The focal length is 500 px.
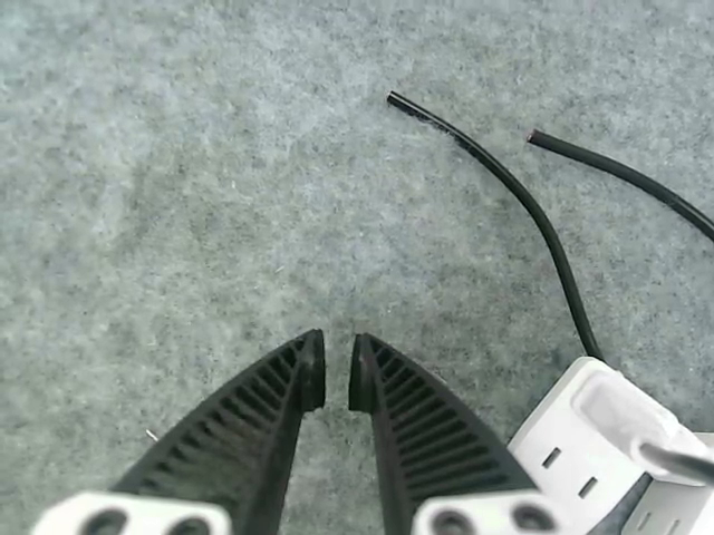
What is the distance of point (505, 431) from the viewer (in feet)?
0.549

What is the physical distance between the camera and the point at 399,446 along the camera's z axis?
0.093 metres

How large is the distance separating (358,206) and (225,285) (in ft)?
0.170

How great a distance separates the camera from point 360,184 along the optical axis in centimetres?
17.6

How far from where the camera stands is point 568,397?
0.159 meters

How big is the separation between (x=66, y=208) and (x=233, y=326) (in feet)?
0.204

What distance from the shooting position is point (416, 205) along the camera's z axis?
17.8 cm

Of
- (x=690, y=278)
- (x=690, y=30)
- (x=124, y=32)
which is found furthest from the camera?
(x=690, y=30)

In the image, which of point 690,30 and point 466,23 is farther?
point 690,30

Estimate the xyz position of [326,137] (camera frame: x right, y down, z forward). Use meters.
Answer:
(-0.015, -0.046, 0.177)

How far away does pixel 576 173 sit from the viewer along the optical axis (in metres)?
0.194

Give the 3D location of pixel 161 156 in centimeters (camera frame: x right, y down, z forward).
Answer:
(-6.7, -3.6, 16.4)

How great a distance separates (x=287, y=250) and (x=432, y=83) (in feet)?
0.279

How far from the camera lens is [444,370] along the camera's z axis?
16.8cm

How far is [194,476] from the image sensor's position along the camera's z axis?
0.078 m

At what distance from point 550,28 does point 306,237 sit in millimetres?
135

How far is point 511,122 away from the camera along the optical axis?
0.193 metres

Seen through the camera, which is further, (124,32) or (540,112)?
(540,112)

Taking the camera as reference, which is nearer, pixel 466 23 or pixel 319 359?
pixel 319 359

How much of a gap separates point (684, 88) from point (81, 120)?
0.768ft

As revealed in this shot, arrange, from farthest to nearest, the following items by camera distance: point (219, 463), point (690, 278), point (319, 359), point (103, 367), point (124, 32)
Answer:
point (690, 278)
point (124, 32)
point (103, 367)
point (319, 359)
point (219, 463)

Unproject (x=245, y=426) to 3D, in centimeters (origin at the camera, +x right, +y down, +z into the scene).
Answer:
(-2.2, 2.9, 9.1)
